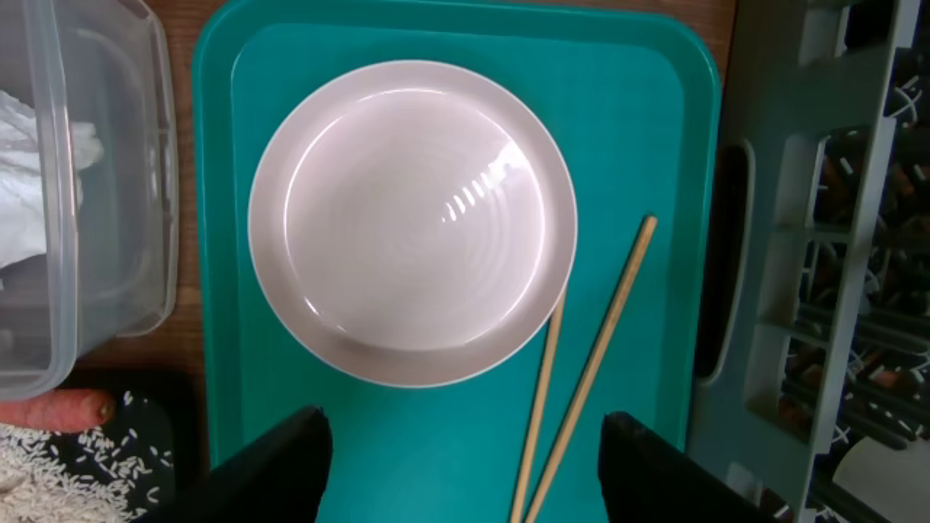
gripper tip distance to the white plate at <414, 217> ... 20cm
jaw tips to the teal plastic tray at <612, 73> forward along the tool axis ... 24cm
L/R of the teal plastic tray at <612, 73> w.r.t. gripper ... Right
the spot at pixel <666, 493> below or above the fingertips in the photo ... Below
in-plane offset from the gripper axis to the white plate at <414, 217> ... Left 3cm; down 3cm
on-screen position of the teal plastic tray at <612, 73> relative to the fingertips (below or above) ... Above
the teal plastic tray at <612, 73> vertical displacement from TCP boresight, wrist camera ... Up 5cm
